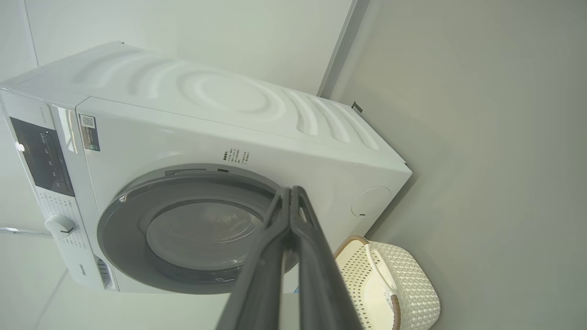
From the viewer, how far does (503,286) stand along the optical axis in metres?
0.34

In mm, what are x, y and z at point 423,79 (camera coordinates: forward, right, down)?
(508, 296, -190)

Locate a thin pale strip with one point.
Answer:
(336,46)

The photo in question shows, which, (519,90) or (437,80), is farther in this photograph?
(437,80)

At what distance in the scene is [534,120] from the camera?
1.054 feet

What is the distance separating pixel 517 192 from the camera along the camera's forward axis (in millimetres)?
334

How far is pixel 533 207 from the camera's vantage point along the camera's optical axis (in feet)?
1.02

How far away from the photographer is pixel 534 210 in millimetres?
310

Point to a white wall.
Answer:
(206, 28)

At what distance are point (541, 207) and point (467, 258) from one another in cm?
14.5

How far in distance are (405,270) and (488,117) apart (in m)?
0.31

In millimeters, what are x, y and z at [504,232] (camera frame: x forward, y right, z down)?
(345, 335, 110)

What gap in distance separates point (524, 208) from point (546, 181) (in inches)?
1.96

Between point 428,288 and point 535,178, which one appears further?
point 428,288

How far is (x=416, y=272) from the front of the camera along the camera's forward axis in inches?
16.80

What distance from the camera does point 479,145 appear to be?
39.5 cm

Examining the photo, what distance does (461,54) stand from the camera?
43.1cm

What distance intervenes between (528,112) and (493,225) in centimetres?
18.4
